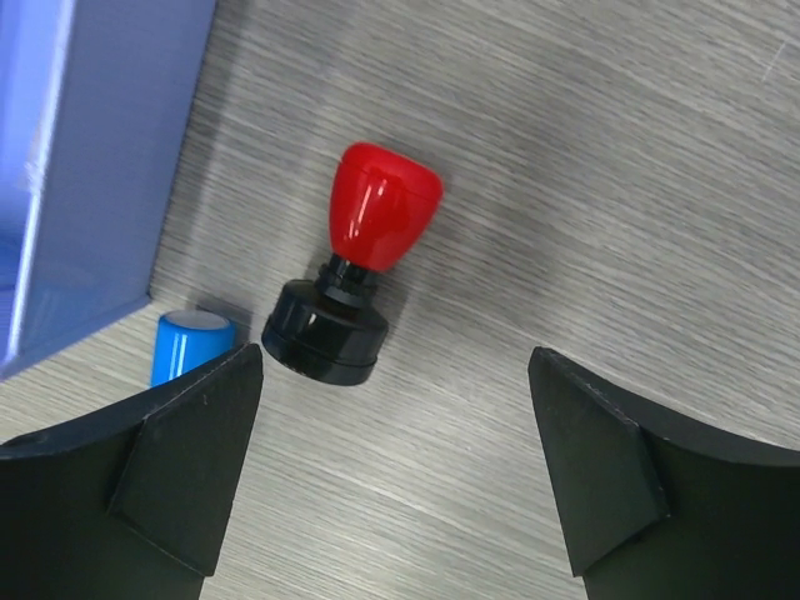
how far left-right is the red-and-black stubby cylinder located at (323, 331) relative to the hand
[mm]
22 millimeters left.
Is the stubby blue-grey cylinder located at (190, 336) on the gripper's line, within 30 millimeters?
No.
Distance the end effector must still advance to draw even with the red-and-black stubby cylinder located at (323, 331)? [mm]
Roughly 9 millimeters.
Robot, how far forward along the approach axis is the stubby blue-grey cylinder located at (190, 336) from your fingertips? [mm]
Roughly 17 millimeters.
